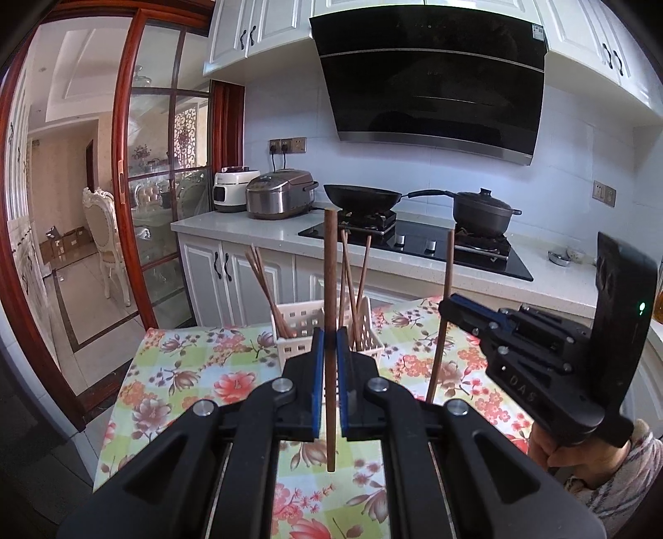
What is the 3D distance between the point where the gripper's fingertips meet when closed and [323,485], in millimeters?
257

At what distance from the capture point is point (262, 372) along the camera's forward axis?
0.425 metres

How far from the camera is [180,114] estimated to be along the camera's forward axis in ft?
3.651

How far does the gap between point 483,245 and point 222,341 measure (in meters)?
0.835

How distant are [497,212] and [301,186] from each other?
838mm

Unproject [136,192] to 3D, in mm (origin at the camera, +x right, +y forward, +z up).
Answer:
(-1028, 1017, 423)

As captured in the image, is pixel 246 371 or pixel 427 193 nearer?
pixel 246 371

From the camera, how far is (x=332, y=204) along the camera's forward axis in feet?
4.417

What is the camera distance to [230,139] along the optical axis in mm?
1426

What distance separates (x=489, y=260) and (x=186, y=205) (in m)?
1.609

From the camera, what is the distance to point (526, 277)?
59.0 cm

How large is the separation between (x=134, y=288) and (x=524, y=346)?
1.543 m

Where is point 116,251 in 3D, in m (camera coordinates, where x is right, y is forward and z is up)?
(-1.841, 1.628, 0.182)

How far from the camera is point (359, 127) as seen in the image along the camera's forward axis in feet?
3.362

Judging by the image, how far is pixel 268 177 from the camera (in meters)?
1.080

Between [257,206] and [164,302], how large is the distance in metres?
0.890

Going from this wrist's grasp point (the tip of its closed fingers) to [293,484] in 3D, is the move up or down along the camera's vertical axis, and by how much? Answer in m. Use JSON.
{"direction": "down", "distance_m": 0.232}

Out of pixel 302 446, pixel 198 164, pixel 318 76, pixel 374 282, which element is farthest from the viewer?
pixel 198 164

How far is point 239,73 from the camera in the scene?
1054 mm

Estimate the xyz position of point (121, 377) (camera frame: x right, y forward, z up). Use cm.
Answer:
(-128.9, 108.2, -65.0)

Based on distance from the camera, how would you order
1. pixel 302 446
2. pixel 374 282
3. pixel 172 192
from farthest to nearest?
pixel 172 192, pixel 374 282, pixel 302 446

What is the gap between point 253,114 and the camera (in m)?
1.361

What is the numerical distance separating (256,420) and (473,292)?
69.5 cm

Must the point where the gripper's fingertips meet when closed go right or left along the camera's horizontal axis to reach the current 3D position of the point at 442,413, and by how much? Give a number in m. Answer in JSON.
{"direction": "right", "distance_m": 0.035}

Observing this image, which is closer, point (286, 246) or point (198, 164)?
point (286, 246)

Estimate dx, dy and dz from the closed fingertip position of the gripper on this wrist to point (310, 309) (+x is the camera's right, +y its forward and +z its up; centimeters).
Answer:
(-3.0, 24.5, -2.0)

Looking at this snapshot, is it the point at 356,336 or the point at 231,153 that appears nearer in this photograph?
the point at 356,336
